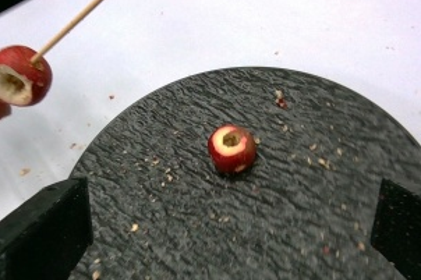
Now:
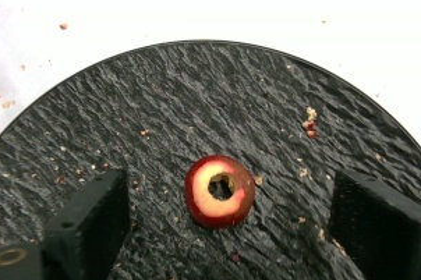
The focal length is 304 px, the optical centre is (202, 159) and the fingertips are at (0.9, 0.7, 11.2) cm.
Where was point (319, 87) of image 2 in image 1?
[279, 78]
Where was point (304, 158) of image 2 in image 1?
[283, 120]
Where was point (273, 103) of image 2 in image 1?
[254, 95]
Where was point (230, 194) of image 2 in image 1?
[238, 143]
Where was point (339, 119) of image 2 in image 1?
[296, 91]
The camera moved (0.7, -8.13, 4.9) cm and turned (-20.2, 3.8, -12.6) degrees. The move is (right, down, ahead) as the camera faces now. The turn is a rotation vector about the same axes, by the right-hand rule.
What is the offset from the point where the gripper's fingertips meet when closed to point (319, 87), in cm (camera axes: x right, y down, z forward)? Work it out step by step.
Match in image 1: (279, 78)
Lens distortion: small
Without the rotation = (279, 78) rotated by (20.2, -3.8, 12.6) degrees = (300, -30)
Shift in y = -30 - 87 = -117 px
Pixels from centre = -30 - 159 = -189 px
Depth = (focal length · move down - pixels from centre · move ahead) / shift = (304 · (-8.13) - (-189) · 4.9) / (-117) = (-2471.52 - (-926.1)) / (-117) = -1545.42 / (-117) = 13.2 cm
Right of the camera = (x - centre x) · depth / focal length = (319 - 202) · 13.2 / 304 = 5.1 cm
Down from the camera = (y - centre y) · depth / focal length = (87 - 159) · 13.2 / 304 = -3.1 cm
Offset = (right, down, depth) - fingertips = (5.1, -3.1, 13.2) - (0.9, 0.7, 11.2) = (4.2, -3.8, 2.0) cm
Between the fingers? no
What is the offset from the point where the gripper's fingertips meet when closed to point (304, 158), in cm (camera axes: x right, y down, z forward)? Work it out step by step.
Match in image 1: (283, 120)
Lens distortion: small
Without the rotation = (283, 120) rotated by (20.2, -3.8, 12.6) degrees = (289, 23)
Shift in y = 23 - 158 = -135 px
Pixels from centre = 23 - 159 = -136 px
Depth = (focal length · move down - pixels from centre · move ahead) / shift = (304 · (-8.13) - (-136) · 4.9) / (-135) = (-2471.52 - (-666.4)) / (-135) = -1805.12 / (-135) = 13.4 cm
Right of the camera = (x - centre x) · depth / focal length = (304 - 202) · 13.4 / 304 = 4.5 cm
Down from the camera = (y - centre y) · depth / focal length = (158 - 159) · 13.4 / 304 = 0.0 cm
Offset = (right, down, depth) - fingertips = (4.5, 0.0, 13.4) - (0.9, 0.7, 11.2) = (3.6, -0.7, 2.2) cm
Between the fingers? no
